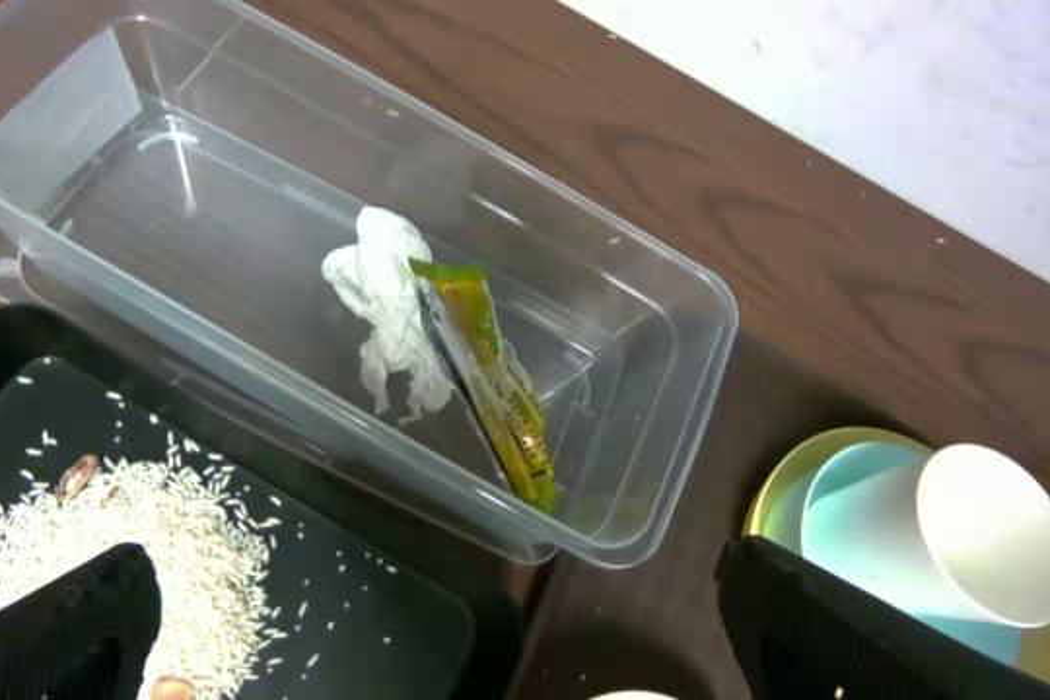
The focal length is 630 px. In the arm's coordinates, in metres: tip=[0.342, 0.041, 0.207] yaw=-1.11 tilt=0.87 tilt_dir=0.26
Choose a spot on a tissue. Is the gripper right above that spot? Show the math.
Tissue: at (366, 273)
Spot straight below the gripper: (322, 597)
Offset right in the picture ≈ 0.007 m
Offset up in the picture ≈ 0.147 m
Picture right, in the arm's axes = (cos(yaw), sin(yaw)) = (cos(-1.11), sin(-1.11)) = (0.445, -0.896)
Picture up, in the arm's axes = (-sin(yaw), cos(yaw)) = (0.896, 0.445)
Move = offset right · picture right + offset up · picture up = 0.007 · (0.445, -0.896) + 0.147 · (0.896, 0.445) = (0.135, 0.059) m
New position = tip + move = (0.342, 0.041) + (0.135, 0.059) = (0.477, 0.100) m
Length of the move = √(0.135² + 0.059²) = 0.147 m
Lined up (within 0.02 m)? 0.147 ≥ 0.02, so no
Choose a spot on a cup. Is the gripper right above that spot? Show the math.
Cup: at (932, 533)
Spot straight below the gripper: (322, 597)
Offset right in the picture ≈ 0.241 m
Offset up in the picture ≈ 0.026 m
Picture right, in the arm's axes = (cos(yaw), sin(yaw)) = (cos(-1.11), sin(-1.11)) = (0.445, -0.896)
Picture up, in the arm's axes = (-sin(yaw), cos(yaw)) = (0.896, 0.445)
Move = offset right · picture right + offset up · picture up = 0.241 · (0.445, -0.896) + 0.026 · (0.896, 0.445) = (0.131, -0.204) m
New position = tip + move = (0.342, 0.041) + (0.131, -0.204) = (0.473, -0.163) m
Length of the move = √(0.131² + (-0.204)²) = 0.242 m
Lined up (within 0.02 m)? 0.242 ≥ 0.02, so no
